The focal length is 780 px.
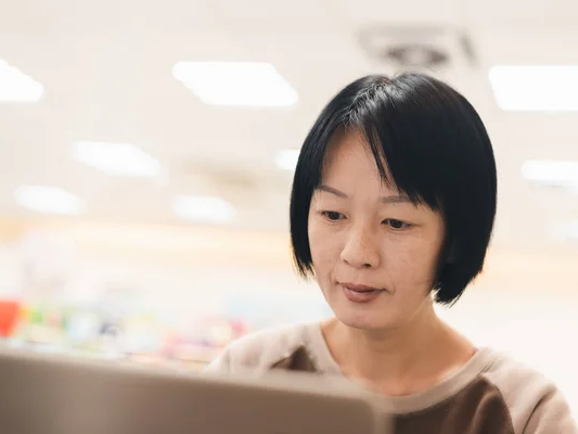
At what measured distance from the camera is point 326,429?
1.29 feet

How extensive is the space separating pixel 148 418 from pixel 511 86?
130 inches

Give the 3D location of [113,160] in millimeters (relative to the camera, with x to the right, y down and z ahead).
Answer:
(-1312, -425, 5807)

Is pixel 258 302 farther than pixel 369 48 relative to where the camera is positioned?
Yes

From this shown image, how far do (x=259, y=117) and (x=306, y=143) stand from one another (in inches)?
142

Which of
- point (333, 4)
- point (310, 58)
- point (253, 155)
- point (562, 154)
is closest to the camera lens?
point (333, 4)

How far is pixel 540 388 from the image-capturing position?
0.78m

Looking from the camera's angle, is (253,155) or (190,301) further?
(190,301)

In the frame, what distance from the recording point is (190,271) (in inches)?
341

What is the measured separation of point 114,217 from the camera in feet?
27.9

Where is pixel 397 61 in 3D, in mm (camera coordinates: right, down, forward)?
(459, -658, 3277)

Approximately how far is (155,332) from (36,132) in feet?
5.27

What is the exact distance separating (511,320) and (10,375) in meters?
7.67

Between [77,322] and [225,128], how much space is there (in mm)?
1459

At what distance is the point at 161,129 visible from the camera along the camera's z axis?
15.9ft

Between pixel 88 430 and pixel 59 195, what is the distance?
7.47m

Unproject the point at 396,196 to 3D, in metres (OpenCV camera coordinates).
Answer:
(0.10, -0.02, 0.72)

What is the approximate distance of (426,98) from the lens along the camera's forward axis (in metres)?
0.76

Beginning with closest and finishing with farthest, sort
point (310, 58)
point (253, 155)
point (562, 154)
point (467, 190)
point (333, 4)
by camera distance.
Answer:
point (467, 190), point (333, 4), point (310, 58), point (562, 154), point (253, 155)

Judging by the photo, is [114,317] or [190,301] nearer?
[114,317]

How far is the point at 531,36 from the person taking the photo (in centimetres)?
290

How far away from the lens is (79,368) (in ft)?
1.41

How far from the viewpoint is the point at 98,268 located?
8945 millimetres
